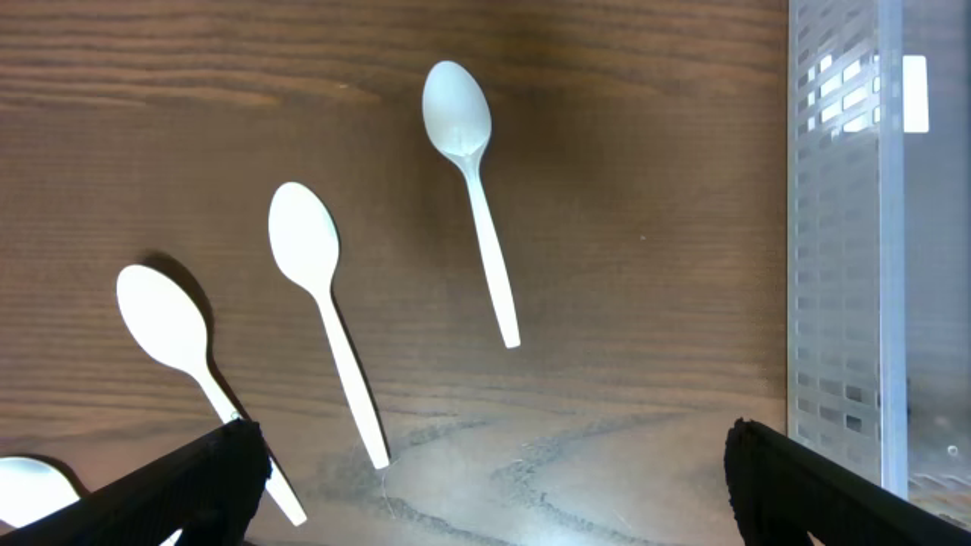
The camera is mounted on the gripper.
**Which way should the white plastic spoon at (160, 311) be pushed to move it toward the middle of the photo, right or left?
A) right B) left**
A

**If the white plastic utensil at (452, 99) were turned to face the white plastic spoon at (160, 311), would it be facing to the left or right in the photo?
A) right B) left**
B

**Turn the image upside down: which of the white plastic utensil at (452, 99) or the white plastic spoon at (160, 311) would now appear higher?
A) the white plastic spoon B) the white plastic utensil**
A

